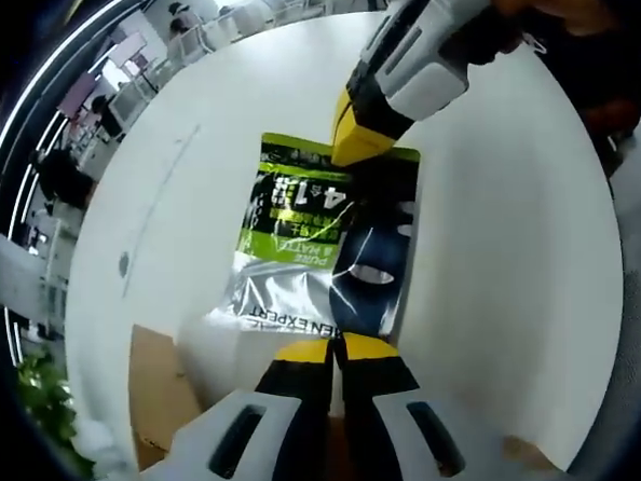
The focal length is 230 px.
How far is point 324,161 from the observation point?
0.491ft

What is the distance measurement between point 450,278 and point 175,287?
9.45 inches

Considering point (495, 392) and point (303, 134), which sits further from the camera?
point (303, 134)

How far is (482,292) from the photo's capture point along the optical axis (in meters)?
0.115

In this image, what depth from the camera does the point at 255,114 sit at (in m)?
0.248

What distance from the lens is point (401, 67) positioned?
6.7 centimetres

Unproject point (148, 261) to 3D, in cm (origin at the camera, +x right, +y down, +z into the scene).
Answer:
(-21.5, 2.7, 22.3)

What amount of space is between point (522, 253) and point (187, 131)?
0.456 m

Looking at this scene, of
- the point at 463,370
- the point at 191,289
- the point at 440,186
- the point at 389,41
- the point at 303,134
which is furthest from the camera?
the point at 303,134

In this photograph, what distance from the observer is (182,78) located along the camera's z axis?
518mm

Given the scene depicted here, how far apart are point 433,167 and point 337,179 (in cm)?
7.7

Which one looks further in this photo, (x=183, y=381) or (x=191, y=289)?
(x=191, y=289)

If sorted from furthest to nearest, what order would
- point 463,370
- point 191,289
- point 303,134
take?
point 303,134 → point 191,289 → point 463,370

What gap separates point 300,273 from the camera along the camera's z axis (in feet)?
0.478

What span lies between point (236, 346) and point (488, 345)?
6.96 inches

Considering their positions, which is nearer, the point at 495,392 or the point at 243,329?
the point at 495,392

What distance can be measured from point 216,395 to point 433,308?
0.597 feet

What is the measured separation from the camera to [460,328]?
114 millimetres

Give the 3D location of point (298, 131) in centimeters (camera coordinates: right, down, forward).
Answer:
(-2.4, -11.0, 21.1)

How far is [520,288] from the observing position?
10.6 centimetres

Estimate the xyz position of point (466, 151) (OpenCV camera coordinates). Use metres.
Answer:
(0.120, -0.074, 0.149)

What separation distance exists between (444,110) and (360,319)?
7.88 inches

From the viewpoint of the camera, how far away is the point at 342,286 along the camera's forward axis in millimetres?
136
